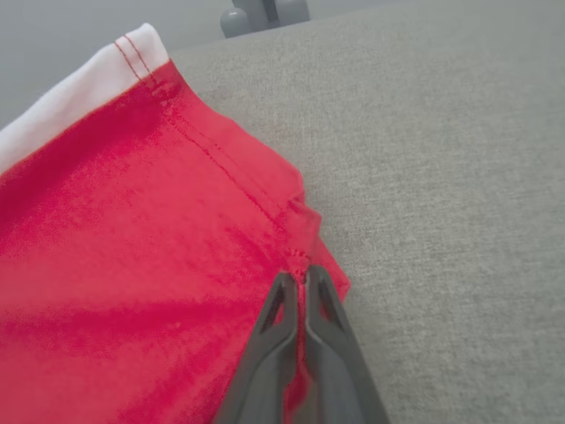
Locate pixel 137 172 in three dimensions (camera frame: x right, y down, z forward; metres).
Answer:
(-0.075, -0.020, 0.187)

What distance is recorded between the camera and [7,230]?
7.27 inches

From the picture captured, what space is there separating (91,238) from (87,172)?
0.036m

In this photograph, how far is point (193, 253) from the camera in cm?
16.6

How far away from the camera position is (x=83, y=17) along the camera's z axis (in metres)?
0.507

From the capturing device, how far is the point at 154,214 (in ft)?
0.588

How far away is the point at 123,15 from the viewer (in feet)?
1.643

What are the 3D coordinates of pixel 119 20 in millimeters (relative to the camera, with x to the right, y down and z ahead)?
(-221, -259, 508)

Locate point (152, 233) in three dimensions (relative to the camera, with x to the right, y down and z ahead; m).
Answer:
(-0.064, 0.011, 0.176)

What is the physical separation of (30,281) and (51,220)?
33 mm

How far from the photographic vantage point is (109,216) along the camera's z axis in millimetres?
183

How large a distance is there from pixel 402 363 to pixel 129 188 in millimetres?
154

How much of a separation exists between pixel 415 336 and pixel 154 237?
129 millimetres

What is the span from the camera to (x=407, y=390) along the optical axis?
9.1cm

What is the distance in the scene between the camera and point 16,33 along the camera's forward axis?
1.749 ft

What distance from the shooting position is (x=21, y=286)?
16.9cm

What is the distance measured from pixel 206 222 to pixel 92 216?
0.062m
